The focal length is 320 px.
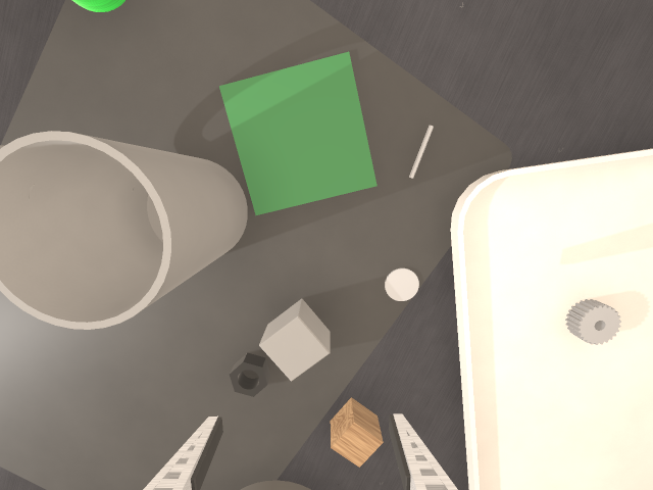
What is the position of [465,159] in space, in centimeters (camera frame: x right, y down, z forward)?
(9.7, -5.9, 22.1)

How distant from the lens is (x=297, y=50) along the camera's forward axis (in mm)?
208

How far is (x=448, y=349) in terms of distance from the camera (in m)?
0.25

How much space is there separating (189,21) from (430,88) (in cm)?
16.2

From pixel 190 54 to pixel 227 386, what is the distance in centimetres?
24.1

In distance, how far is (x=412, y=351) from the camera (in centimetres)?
24.9

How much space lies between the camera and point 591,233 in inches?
8.97

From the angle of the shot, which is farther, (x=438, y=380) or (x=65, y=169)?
(x=438, y=380)

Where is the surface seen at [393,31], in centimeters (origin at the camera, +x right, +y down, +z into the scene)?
(4.3, -13.8, 20.6)

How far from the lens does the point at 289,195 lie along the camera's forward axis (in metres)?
0.22

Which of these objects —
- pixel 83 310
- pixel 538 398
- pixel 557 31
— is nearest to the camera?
pixel 83 310

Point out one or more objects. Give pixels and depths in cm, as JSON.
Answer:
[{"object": "cube", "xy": [296, 340], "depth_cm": 21.0}, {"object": "gear", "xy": [593, 322], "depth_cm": 22.7}, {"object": "block", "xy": [355, 432], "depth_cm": 23.1}, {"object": "mug", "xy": [107, 226], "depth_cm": 18.3}, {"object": "nut", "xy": [246, 382], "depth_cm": 24.7}, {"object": "tile", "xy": [300, 134], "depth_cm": 21.5}]

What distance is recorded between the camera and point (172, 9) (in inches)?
8.02

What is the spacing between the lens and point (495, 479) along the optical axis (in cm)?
26.7

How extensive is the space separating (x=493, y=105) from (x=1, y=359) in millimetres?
412

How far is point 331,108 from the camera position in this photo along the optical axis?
0.696 ft

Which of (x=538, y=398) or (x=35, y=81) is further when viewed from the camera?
(x=538, y=398)

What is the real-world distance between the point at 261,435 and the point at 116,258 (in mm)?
183
